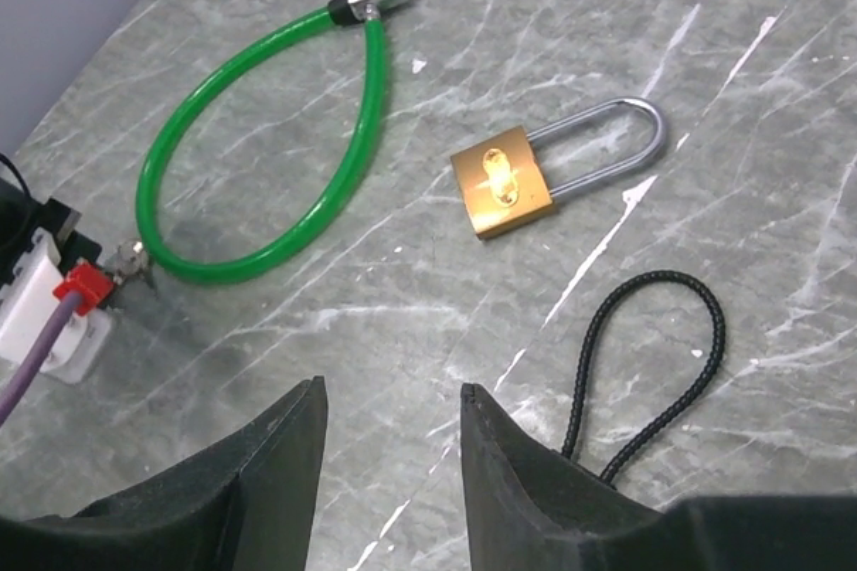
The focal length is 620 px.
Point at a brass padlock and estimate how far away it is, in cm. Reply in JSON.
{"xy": [509, 194], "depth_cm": 33.7}
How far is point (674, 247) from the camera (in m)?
0.31
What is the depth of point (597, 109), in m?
0.34
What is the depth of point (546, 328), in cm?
32.0
